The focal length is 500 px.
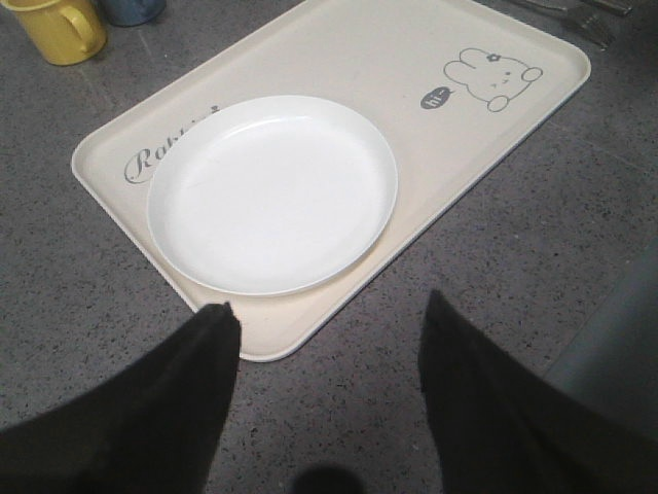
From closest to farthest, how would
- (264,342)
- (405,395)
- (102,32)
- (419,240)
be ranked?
(405,395) → (264,342) → (419,240) → (102,32)

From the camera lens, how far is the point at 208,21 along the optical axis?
53.3cm

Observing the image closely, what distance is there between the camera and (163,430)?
3.17 inches

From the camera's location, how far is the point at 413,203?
0.368 meters

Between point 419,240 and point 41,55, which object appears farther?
point 41,55

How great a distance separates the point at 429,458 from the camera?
27.3 cm

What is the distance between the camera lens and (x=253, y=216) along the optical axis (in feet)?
1.220

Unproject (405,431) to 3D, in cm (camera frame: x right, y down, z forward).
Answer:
(4.2, 11.5, 28.2)

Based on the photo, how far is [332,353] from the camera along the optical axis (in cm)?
31.1

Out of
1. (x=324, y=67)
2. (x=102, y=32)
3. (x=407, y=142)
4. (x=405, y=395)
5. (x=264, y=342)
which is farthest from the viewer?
(x=102, y=32)

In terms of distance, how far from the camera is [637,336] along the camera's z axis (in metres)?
0.301

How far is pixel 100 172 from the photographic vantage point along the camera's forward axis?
41.8cm

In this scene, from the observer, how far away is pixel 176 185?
0.389 m

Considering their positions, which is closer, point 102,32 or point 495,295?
point 495,295

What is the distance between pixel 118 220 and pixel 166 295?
7.1 centimetres

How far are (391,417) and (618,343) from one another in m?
0.142

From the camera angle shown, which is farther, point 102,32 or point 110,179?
point 102,32

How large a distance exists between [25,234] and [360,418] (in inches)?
11.42

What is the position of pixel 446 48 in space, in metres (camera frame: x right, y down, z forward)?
(0.107, -0.160, 0.464)

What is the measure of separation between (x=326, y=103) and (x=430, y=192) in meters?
0.114

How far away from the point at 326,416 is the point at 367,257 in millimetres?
105

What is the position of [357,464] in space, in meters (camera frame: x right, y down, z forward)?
(0.015, 0.130, 0.275)

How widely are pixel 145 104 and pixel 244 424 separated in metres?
0.291
